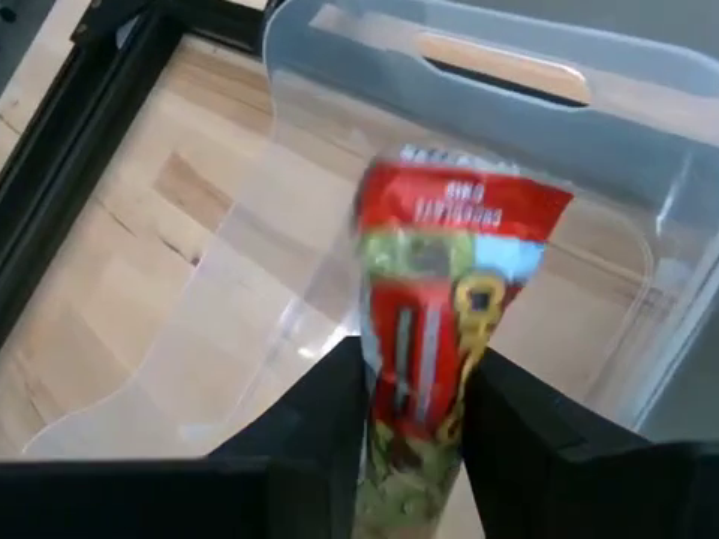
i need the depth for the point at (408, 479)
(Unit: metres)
The estimated depth of the point at (408, 479) from the camera is 0.086 metres.
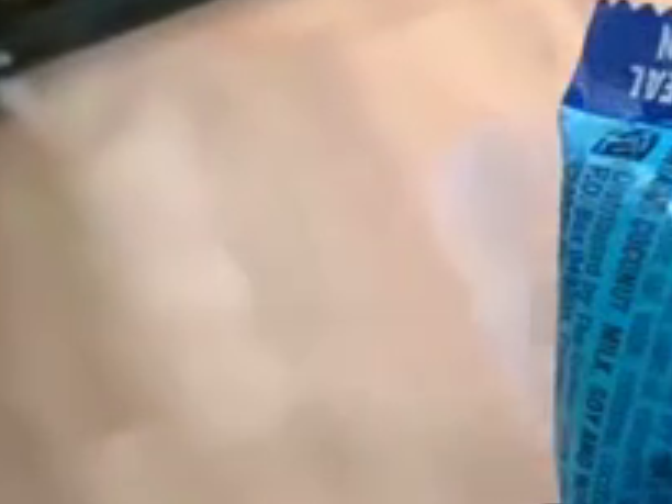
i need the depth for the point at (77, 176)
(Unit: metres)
The estimated depth of the point at (77, 176) from the camera is 0.432 metres.
